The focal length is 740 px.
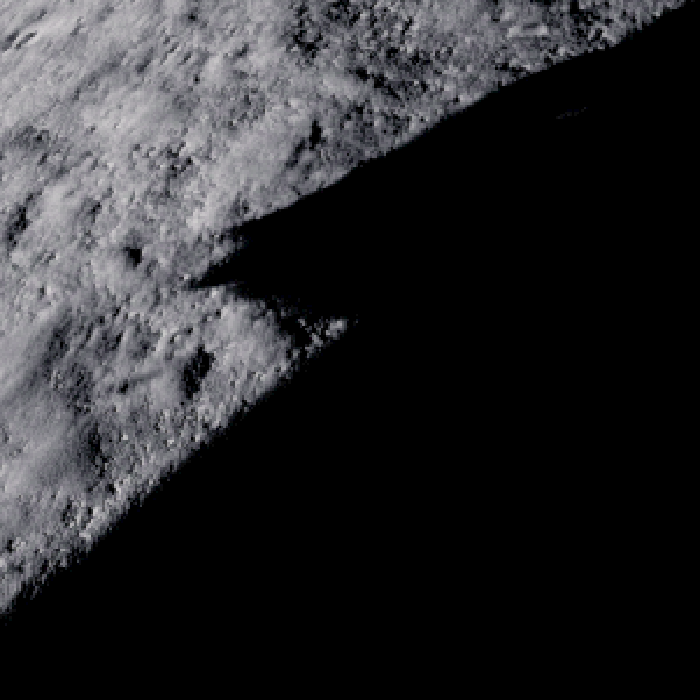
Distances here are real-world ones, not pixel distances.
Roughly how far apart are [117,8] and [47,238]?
627 centimetres

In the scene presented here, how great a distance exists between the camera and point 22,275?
9.15 m

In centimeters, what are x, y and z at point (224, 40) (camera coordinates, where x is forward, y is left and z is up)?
(1177, 207, 512)

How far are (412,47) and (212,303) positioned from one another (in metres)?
5.11

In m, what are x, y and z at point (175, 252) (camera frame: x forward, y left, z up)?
(8.79, 2.07, 1.20)

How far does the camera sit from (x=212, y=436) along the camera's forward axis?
6.80m

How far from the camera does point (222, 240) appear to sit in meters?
8.70

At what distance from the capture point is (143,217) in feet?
30.7

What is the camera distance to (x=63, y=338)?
27.3 feet

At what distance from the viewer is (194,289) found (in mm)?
8242

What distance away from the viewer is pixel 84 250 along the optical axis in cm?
919

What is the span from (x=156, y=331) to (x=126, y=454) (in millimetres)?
1524

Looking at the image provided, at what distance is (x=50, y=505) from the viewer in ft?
22.4

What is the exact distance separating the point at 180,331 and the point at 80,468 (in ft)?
5.48

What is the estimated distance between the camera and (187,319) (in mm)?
7943

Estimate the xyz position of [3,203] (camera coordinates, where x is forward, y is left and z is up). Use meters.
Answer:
(10.24, 4.81, 2.07)
